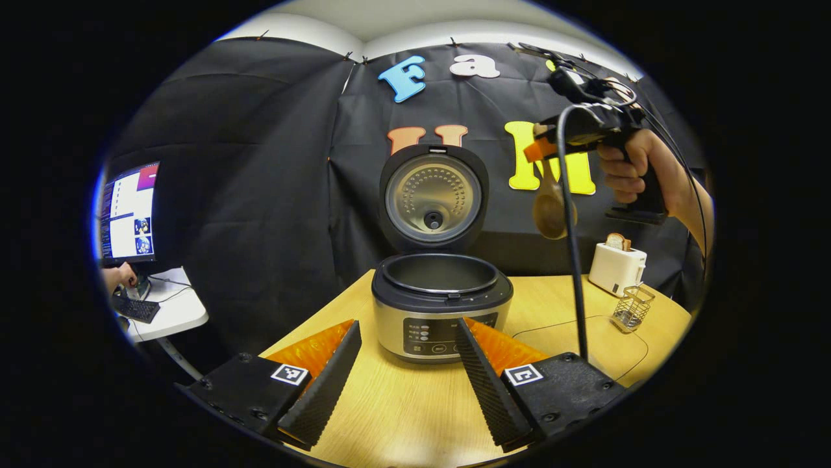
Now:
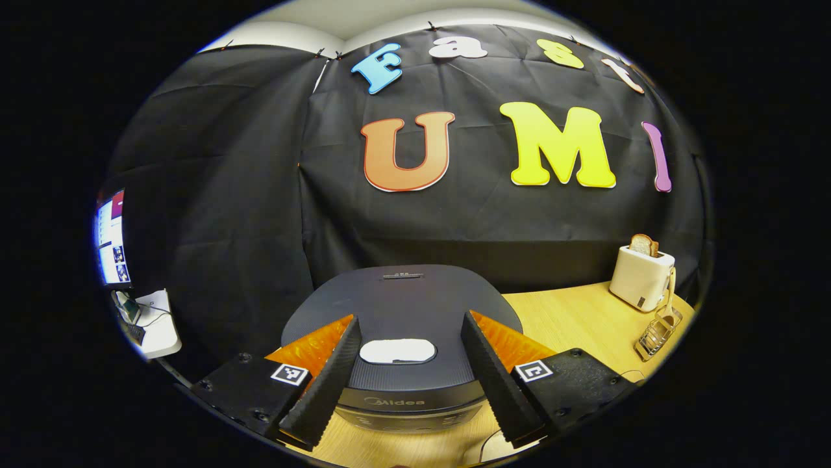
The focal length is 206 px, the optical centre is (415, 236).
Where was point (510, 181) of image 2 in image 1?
[508, 185]
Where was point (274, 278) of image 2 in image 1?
[298, 257]
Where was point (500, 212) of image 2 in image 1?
[498, 210]
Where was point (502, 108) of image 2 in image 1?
[507, 126]
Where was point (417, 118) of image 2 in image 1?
[436, 129]
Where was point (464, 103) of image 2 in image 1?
[476, 119]
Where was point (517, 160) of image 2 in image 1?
[514, 169]
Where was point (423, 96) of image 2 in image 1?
[442, 109]
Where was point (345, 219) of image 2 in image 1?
[369, 208]
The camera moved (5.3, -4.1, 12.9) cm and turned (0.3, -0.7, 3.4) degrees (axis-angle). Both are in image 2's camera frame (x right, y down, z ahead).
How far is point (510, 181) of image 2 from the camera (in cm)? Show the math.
Same point in image 1: (508, 185)
Lens distortion: too large to triangulate
Depth by eye ≈ 47.3 cm
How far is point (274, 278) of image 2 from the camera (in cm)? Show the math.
Same point in image 1: (298, 257)
Lens distortion: too large to triangulate
Depth by eye ≈ 57.6 cm
